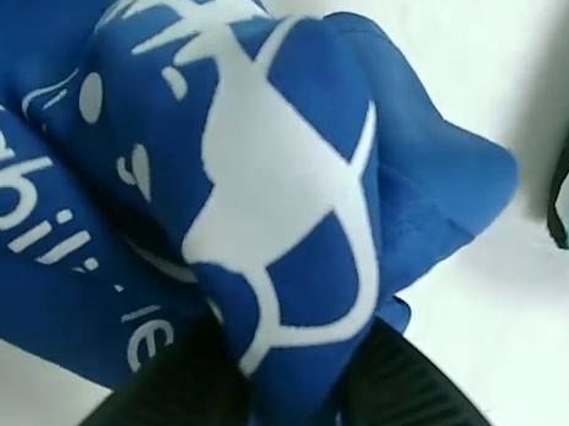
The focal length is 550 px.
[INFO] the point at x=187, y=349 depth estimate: 109 millimeters
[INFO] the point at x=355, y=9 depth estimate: 242 millimeters
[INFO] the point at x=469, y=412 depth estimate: 88 millimeters
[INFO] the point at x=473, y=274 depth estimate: 252 millimeters
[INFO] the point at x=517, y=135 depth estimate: 245 millimeters
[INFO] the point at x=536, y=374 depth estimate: 257 millimeters
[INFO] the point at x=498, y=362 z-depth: 256 millimeters
